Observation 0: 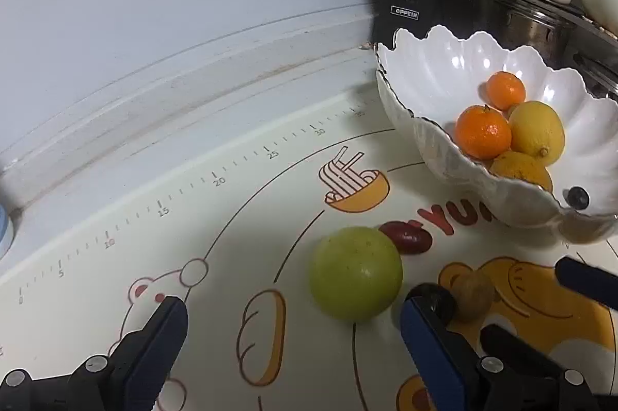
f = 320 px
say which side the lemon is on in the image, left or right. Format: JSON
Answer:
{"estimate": "right"}
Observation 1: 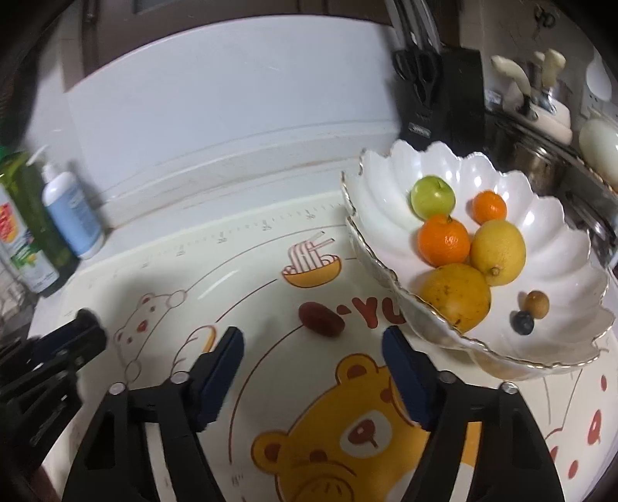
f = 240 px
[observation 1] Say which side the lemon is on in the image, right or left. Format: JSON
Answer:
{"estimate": "right"}
